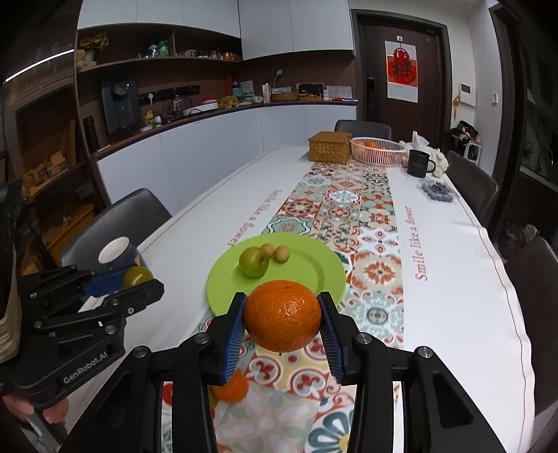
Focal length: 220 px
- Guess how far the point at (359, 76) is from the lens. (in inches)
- approx. 59.0in
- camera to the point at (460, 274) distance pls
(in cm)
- approx. 30.8cm
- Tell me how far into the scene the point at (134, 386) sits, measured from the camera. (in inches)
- approx. 1.8in
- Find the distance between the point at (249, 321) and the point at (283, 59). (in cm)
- approx. 237.6cm
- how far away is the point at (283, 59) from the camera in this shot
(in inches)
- approx. 62.7in
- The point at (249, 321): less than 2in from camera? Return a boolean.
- false
